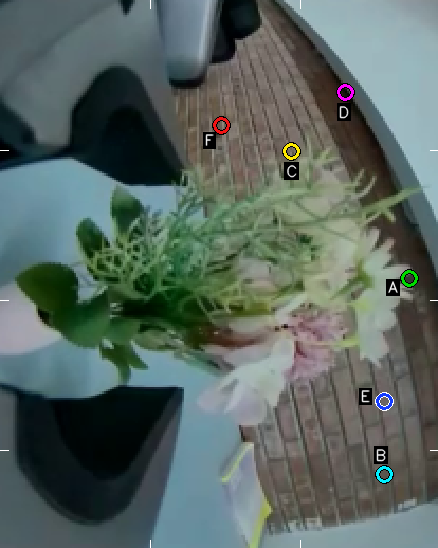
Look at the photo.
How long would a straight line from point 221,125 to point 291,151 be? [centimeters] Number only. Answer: 37.1
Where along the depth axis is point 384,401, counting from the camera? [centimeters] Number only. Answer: 44.2
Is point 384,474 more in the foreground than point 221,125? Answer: Yep
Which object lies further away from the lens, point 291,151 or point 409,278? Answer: point 291,151
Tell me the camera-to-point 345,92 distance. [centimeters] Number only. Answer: 71.7
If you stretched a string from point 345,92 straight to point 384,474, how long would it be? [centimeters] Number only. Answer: 146.2
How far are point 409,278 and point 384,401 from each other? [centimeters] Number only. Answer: 37.3
